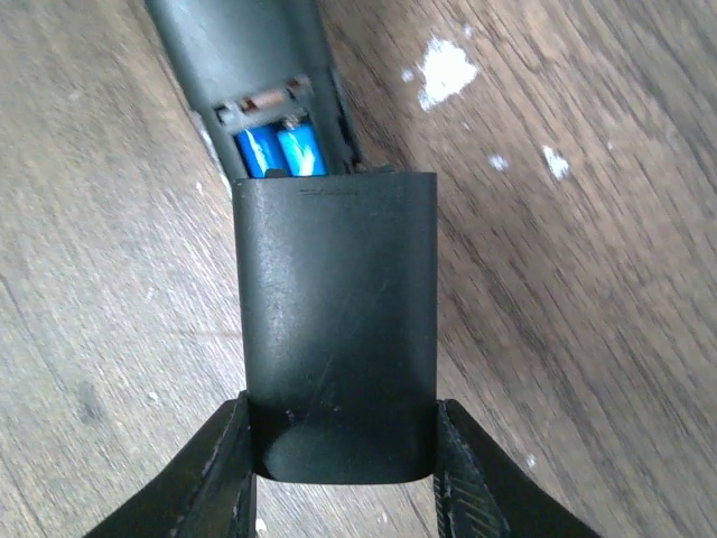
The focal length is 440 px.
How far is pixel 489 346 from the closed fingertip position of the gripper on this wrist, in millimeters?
58

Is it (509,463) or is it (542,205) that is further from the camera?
(542,205)

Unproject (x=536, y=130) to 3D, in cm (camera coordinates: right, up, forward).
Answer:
(5.4, 4.1, 13.0)

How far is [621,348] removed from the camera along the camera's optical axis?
0.130 meters

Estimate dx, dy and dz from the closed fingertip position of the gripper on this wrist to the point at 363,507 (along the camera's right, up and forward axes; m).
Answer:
(0.001, -0.046, 0.051)

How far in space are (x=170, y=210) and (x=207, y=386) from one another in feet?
0.207

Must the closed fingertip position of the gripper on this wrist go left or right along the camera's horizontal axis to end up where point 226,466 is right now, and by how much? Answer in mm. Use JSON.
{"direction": "left", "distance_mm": 22}

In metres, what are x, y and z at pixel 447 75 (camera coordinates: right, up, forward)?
(0.028, 0.059, 0.134)

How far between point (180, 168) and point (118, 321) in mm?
60

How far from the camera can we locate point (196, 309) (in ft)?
0.500

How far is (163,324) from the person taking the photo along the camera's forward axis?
0.155 metres

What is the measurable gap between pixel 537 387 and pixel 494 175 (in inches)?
2.62

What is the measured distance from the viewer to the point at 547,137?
130mm

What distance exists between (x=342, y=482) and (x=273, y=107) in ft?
0.288

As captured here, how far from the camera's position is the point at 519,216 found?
132mm

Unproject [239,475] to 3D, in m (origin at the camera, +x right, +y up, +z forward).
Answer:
(-0.017, -0.029, 0.062)

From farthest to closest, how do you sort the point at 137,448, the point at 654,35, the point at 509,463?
1. the point at 137,448
2. the point at 654,35
3. the point at 509,463

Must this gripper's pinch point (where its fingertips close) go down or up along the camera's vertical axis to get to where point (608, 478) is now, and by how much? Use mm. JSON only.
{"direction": "down", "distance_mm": 30}

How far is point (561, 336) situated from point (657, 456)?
0.045 metres

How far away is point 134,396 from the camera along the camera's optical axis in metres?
0.159

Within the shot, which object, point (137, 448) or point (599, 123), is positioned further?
point (137, 448)

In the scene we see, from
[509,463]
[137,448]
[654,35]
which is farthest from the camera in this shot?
[137,448]

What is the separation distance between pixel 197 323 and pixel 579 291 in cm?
12.5

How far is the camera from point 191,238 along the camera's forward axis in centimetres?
15.1

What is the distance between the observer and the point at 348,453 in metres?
0.085

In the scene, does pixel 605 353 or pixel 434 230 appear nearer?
pixel 434 230

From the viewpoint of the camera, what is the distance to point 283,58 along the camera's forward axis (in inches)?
4.16
